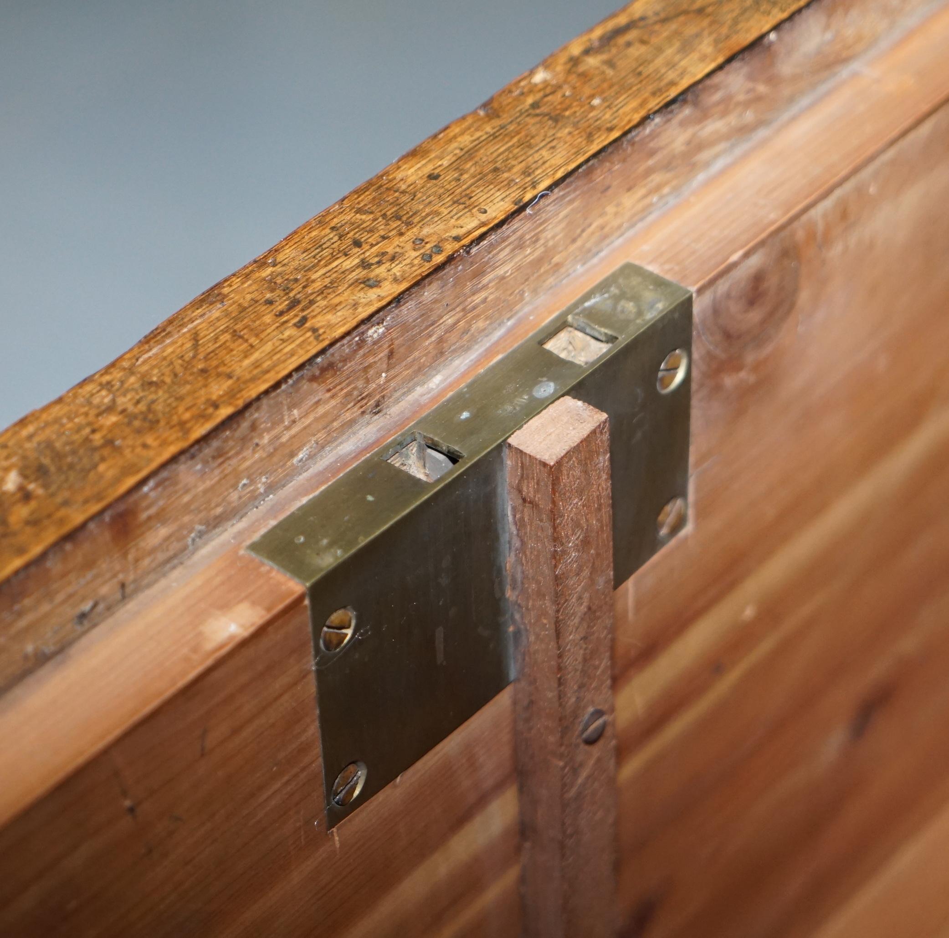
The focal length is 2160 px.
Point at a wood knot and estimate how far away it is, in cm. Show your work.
Pixel: (752, 302)
Edge pixels: (716, 354), (793, 240)
Size in the image = √((793 − 716)² + (354 − 240)²) = 138 px
True size ≈ 2.4 cm
Distance from the camera = focal length × true size ÷ size in the image = 2160 × 2.4 ÷ 138 = 37.6 cm
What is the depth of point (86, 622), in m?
0.32
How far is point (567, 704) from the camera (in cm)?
37.5
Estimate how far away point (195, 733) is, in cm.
31.7
